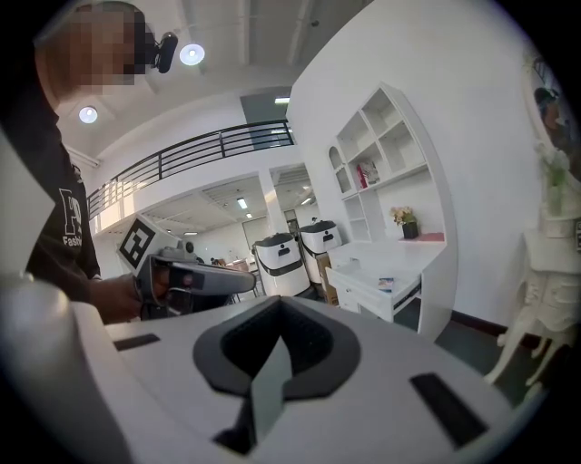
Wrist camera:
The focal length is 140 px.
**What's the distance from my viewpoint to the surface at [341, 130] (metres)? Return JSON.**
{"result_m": 1.117}

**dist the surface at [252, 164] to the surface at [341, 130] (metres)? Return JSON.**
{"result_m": 1.866}

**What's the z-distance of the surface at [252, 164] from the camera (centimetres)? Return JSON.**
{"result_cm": 251.9}

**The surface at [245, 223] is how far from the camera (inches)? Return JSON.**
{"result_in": 214.6}

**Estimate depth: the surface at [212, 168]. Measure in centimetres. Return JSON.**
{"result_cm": 237.1}

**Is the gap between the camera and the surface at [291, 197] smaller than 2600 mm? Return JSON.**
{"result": false}

